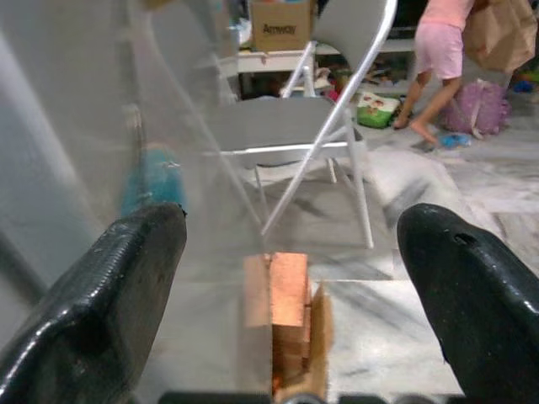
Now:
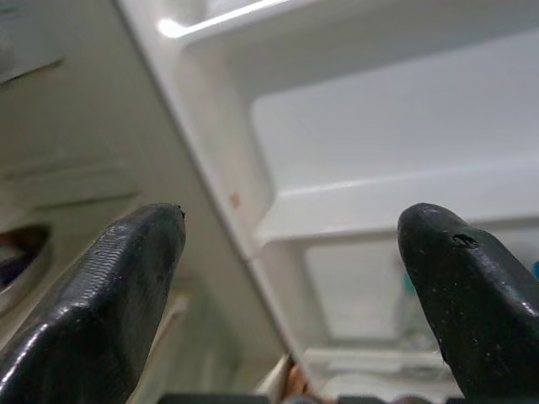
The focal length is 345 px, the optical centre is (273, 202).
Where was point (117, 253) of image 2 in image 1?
on the gripper
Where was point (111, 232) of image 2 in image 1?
on the gripper
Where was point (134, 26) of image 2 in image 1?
out of view
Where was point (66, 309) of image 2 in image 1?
on the gripper
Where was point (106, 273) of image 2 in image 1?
on the gripper
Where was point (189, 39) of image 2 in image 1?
out of view
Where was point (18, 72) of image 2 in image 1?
out of view
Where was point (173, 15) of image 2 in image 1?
out of view
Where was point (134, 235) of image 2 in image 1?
on the gripper
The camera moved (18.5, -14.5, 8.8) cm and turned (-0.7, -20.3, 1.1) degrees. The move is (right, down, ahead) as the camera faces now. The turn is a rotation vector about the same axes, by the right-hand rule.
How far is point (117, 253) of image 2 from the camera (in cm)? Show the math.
Match in image 1: it moves with the camera, so can't triangulate
Depth by eye ≈ 6.8 cm
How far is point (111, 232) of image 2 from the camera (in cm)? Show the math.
Match in image 1: it moves with the camera, so can't triangulate
Depth by eye ≈ 7.5 cm
